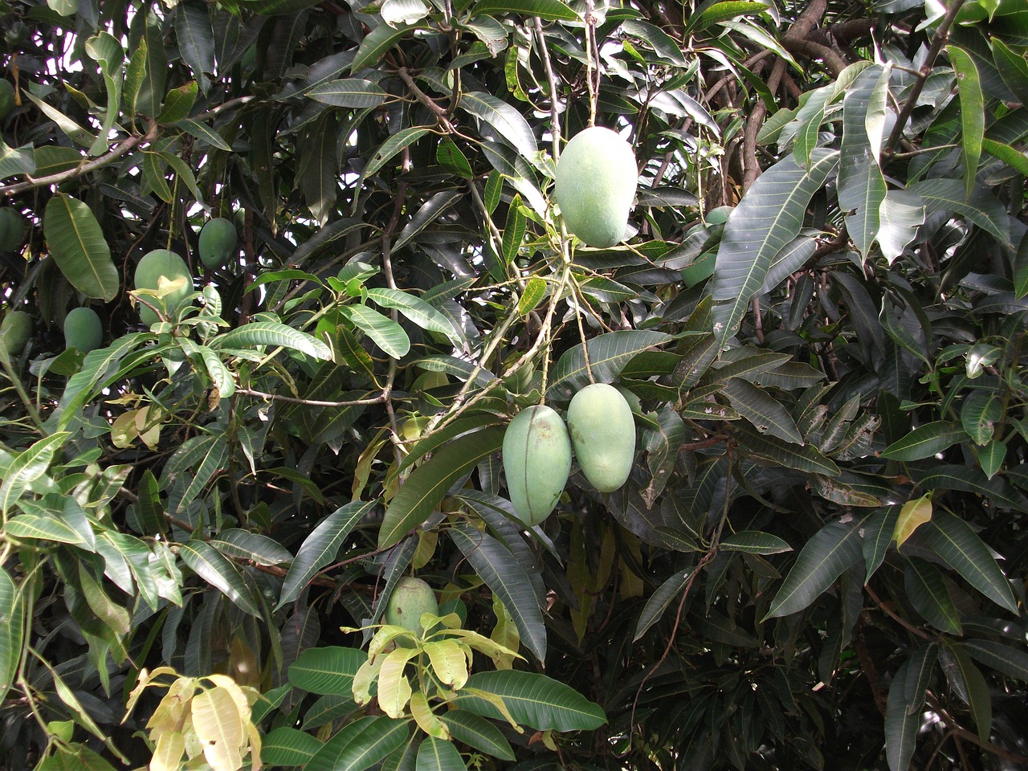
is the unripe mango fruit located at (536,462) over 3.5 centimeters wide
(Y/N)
Y.
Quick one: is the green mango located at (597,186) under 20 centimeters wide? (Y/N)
Y.
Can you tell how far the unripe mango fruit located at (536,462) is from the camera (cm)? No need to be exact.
110 centimeters.
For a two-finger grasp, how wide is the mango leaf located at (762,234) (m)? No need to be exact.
0.06 meters.
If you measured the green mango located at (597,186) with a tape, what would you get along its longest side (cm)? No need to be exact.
12 centimeters.
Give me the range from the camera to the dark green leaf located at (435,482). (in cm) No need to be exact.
123 centimeters.
